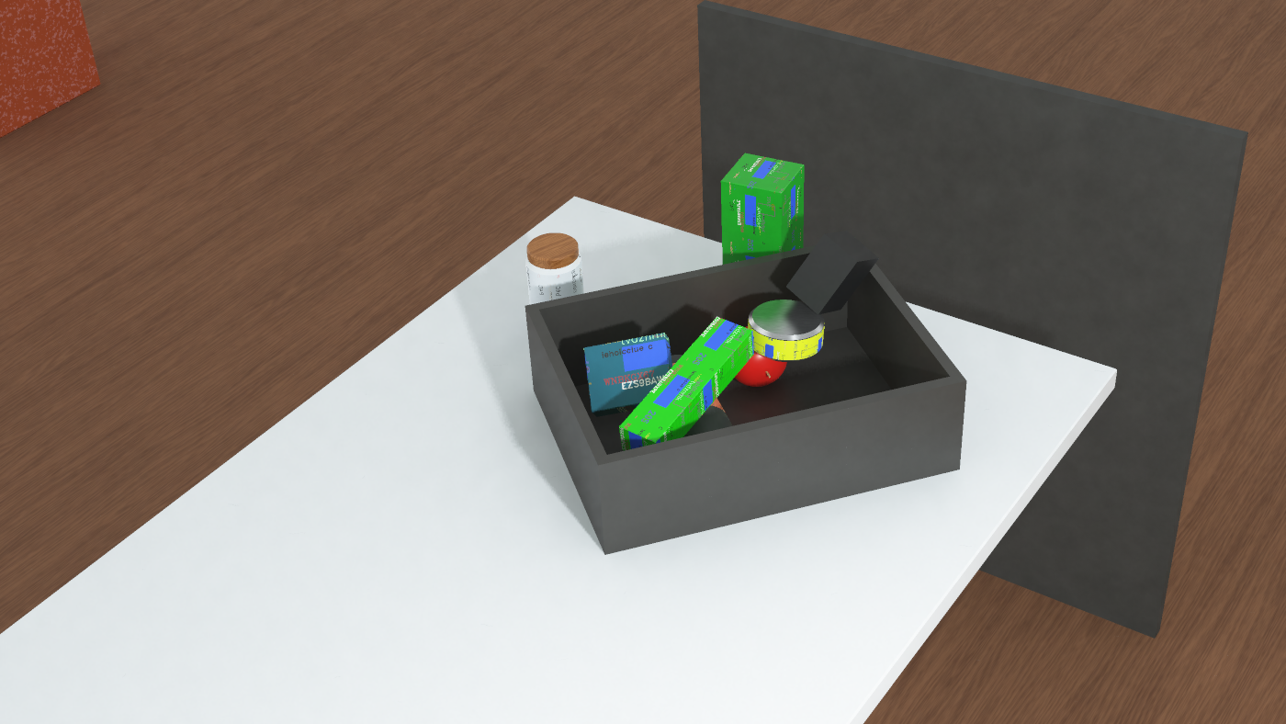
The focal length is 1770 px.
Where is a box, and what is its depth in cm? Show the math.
Location: (626, 372)
Edge pixels: (588, 382), (672, 367)
Span in pixels = sqrt((672 - 588)**2 + (382 - 367)**2) = 85 px
Actual span ~ 9.4 cm
Distance = focal length * actual span / span in pixels = 1770 * 9.4 / 85 = 195.7 cm
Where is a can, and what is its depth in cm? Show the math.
Location: (786, 331)
Edge pixels: (752, 330), (823, 330)
Span in pixels = 823 - 752 = 71 px
Actual span ~ 7.8 cm
Distance = focal length * actual span / span in pixels = 1770 * 7.8 / 71 = 194.5 cm
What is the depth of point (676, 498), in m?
1.815
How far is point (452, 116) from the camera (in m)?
4.134
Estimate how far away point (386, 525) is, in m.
1.883
